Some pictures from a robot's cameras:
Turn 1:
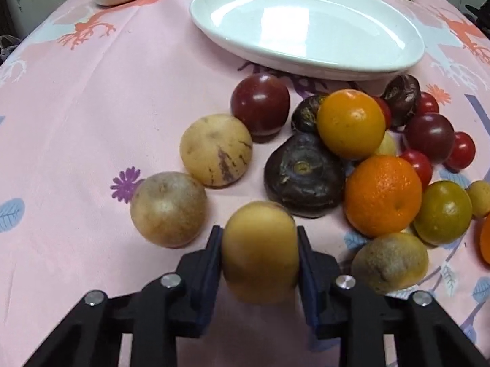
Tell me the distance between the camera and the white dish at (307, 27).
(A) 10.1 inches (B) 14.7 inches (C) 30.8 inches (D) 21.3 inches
A

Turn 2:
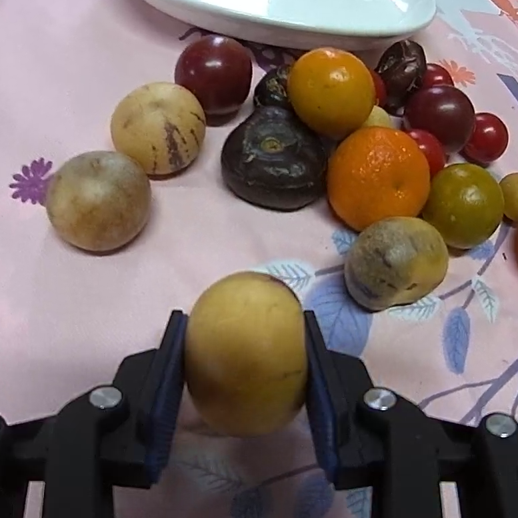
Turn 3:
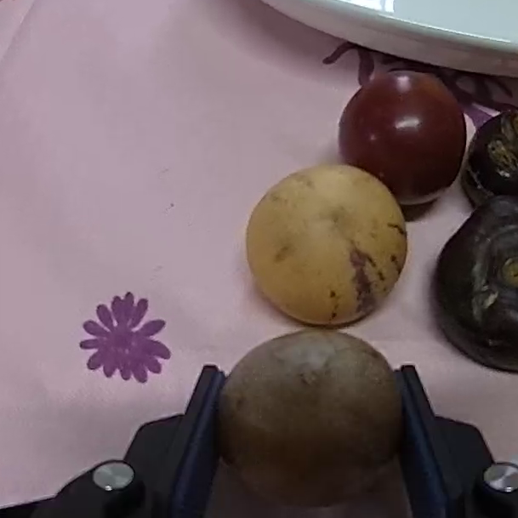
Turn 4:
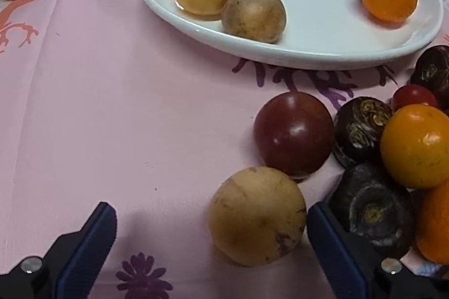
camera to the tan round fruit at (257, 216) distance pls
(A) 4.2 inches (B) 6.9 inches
A

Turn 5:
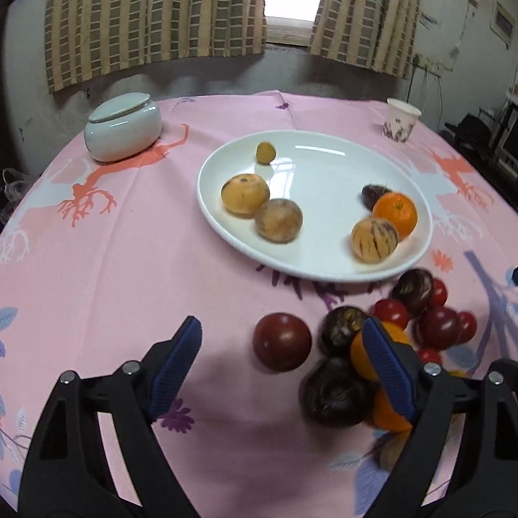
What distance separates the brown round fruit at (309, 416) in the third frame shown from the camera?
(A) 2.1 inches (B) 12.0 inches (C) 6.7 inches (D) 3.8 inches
D

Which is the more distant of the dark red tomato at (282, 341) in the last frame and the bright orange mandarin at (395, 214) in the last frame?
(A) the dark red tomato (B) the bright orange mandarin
B

